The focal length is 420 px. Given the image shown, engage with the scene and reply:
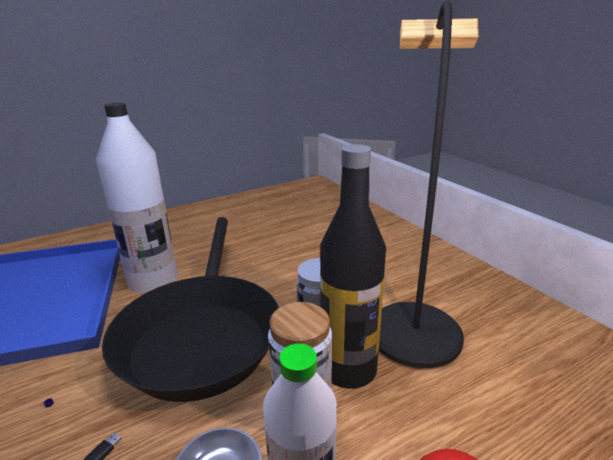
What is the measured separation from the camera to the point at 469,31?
50.4cm

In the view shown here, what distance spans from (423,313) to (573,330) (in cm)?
22.1

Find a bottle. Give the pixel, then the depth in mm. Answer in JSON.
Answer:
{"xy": [136, 203], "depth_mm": 660}

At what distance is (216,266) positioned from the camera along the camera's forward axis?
719mm

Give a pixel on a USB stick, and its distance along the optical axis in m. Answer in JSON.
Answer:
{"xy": [103, 448], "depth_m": 0.460}

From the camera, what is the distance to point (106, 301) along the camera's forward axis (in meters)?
0.689

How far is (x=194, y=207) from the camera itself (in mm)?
1061

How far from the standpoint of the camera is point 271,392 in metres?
0.360

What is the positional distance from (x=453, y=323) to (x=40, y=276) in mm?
727

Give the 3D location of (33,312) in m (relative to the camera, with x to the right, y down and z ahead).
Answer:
(-0.443, 0.134, 0.686)

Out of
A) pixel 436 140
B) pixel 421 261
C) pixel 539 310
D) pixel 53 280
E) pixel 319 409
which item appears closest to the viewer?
pixel 319 409

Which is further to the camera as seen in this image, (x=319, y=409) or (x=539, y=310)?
(x=539, y=310)

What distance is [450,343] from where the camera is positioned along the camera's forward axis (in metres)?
0.582

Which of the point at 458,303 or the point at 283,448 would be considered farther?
the point at 458,303

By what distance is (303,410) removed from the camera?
1.115 ft

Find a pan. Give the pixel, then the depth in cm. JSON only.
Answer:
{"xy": [191, 333], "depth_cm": 63.0}

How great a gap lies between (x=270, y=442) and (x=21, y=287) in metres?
0.617

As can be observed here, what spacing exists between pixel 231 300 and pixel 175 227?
0.350 meters

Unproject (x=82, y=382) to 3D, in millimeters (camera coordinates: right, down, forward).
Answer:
(-295, 200, 556)

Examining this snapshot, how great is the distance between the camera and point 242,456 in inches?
17.79
